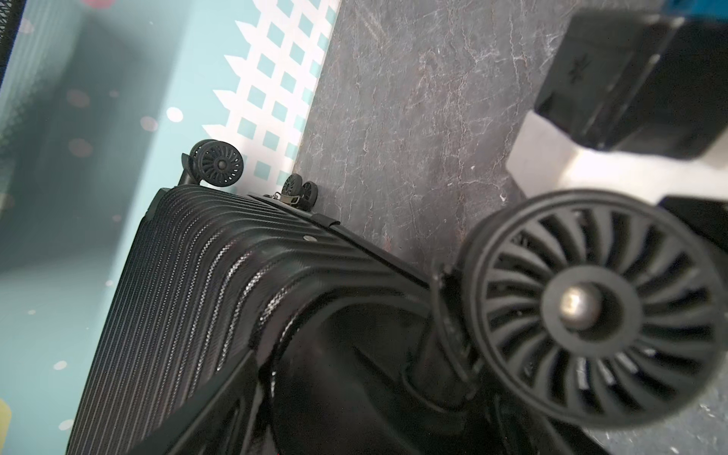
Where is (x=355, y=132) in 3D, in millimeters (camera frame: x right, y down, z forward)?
(-17, -132, 402)

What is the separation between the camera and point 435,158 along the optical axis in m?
0.308

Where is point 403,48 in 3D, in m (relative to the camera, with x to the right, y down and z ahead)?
(0.055, -0.240, 0.376)

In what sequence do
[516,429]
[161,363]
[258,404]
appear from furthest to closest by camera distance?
[161,363], [258,404], [516,429]

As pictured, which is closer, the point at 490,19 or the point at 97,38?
the point at 490,19

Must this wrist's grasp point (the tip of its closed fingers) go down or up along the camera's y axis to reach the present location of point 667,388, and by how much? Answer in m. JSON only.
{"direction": "up", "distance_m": 0.018}

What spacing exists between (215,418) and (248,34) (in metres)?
0.571

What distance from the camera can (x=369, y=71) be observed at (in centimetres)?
41.2

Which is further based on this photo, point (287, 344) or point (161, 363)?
point (161, 363)

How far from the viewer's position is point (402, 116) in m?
0.351

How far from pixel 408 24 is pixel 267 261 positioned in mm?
410

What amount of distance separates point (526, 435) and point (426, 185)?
0.266 metres

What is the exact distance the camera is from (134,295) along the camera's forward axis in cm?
21.8

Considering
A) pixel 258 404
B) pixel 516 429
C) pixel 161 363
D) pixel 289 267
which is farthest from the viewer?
pixel 161 363

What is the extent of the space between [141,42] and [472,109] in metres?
0.468

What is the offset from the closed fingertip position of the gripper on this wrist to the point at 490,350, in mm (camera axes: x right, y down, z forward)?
(28, -23, -37)

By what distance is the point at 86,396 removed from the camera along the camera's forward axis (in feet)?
0.798

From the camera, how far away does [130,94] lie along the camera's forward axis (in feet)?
1.215

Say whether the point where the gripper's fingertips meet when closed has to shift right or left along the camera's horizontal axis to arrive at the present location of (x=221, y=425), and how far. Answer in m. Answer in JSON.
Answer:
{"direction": "left", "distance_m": 0.037}

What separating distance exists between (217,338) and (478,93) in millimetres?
323

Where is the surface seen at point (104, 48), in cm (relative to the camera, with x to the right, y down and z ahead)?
(-35.2, -21.8, 34.1)

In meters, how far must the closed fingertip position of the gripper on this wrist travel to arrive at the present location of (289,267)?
0.046

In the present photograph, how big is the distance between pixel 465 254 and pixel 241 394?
0.074 metres

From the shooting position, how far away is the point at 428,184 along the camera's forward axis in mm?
307

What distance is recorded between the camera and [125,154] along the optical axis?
0.382 meters

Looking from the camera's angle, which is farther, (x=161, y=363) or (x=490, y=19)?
(x=490, y=19)

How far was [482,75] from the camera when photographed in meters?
0.293
